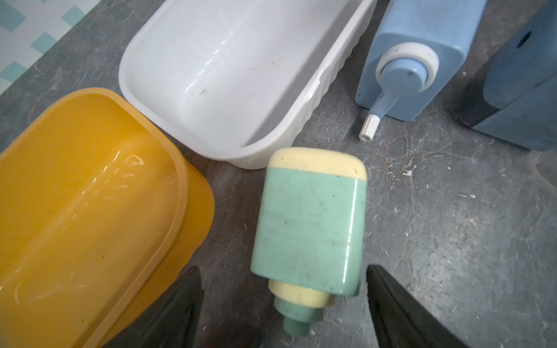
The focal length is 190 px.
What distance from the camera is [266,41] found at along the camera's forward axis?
8.97 inches

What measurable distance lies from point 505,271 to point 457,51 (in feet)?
0.48

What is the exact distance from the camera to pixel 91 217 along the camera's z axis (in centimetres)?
19.5

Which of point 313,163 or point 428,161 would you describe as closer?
point 313,163

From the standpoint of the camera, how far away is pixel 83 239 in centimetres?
19.0

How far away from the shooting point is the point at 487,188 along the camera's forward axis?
0.506ft

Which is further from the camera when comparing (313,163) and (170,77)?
(170,77)

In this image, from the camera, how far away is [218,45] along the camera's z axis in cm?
23.3

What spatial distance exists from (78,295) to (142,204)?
0.09 m

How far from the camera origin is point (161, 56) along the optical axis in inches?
7.50

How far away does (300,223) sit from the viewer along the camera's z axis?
9.3 cm

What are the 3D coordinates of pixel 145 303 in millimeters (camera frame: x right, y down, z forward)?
(-91, 85, 130)

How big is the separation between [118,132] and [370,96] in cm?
24.5

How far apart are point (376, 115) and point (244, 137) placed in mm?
123

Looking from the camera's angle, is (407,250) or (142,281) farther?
(407,250)

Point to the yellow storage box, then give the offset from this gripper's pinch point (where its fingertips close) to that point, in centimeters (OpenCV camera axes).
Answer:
[184,192], offset (-6.0, -3.7, 2.6)

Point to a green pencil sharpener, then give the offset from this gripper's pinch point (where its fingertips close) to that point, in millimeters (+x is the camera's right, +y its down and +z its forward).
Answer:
(310, 222), offset (14, -26, -3)

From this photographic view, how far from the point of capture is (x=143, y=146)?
20.9 centimetres

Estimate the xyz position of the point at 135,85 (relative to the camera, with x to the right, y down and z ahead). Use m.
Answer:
(-0.124, -0.067, 0.166)
